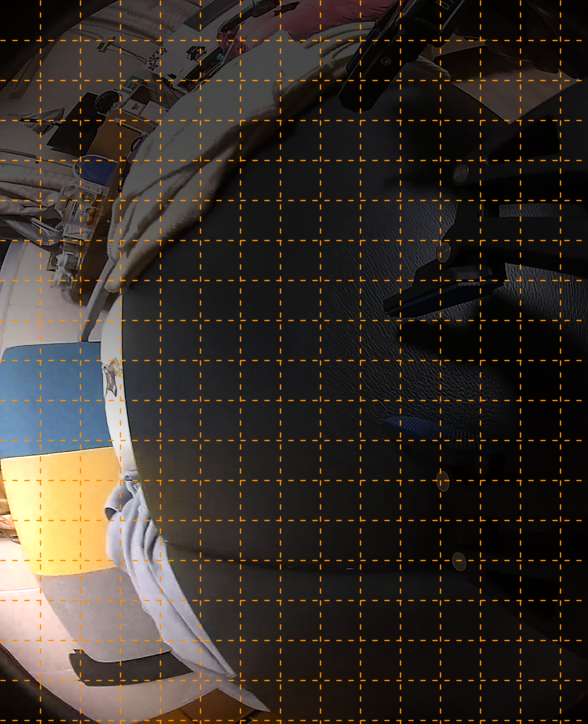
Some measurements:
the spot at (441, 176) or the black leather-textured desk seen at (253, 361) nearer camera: The spot at (441, 176).
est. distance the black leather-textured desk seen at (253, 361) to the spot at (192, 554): 25 cm.
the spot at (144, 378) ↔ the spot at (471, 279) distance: 36 cm.
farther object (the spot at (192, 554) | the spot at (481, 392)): The spot at (192, 554).
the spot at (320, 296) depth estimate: 17 cm.
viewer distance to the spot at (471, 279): 7 cm.
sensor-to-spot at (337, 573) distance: 15 cm.
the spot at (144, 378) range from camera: 31 cm.
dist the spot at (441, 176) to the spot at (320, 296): 11 cm.
